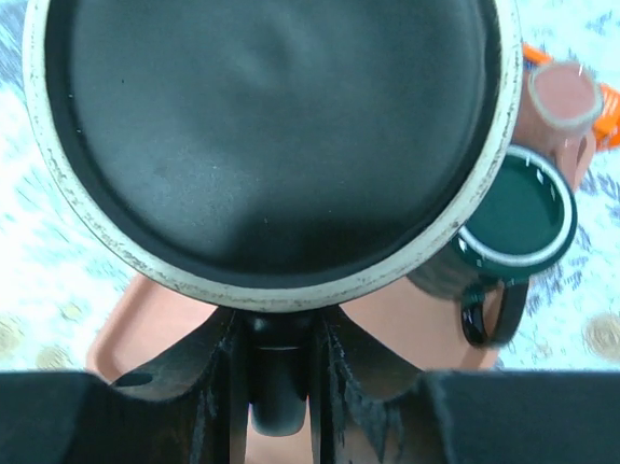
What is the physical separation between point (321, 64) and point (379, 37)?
0.49 inches

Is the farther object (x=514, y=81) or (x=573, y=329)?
(x=573, y=329)

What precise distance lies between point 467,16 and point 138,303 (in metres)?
0.272

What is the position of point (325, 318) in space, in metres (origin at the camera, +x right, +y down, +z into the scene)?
(0.003, 0.019, 0.105)

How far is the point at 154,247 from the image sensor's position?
9.0 cm

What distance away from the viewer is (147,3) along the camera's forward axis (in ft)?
0.292

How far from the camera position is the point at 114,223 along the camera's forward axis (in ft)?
0.287

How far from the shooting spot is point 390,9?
0.093 metres

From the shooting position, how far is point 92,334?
0.320 metres

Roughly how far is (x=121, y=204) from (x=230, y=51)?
0.037m

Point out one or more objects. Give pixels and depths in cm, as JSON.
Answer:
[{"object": "skull mug", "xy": [267, 132], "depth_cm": 9.2}]

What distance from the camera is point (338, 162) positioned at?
9.3cm

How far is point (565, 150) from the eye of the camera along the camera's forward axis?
0.293 metres

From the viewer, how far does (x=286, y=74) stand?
92 mm

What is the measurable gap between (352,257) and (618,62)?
1.453 feet

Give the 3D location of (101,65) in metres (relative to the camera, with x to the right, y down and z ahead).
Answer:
(-0.041, -0.033, 0.089)

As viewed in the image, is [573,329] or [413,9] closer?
[413,9]
